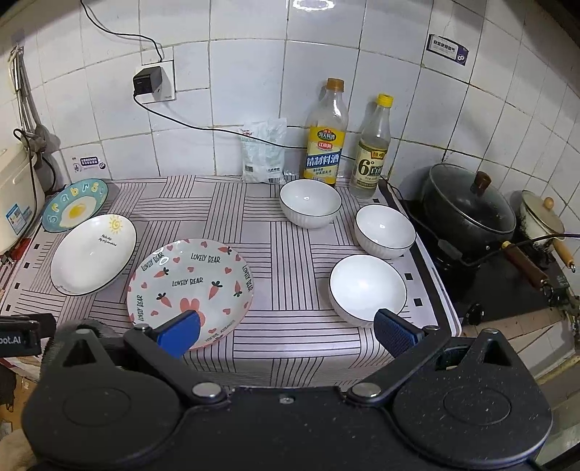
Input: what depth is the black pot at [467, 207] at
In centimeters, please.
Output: 53.7
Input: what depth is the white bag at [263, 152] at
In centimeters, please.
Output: 56.0
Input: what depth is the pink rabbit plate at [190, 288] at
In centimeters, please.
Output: 41.0
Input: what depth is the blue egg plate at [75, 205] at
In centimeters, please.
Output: 52.8
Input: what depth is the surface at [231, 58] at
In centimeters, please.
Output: 43.8
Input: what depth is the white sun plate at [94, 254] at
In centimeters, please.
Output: 44.2
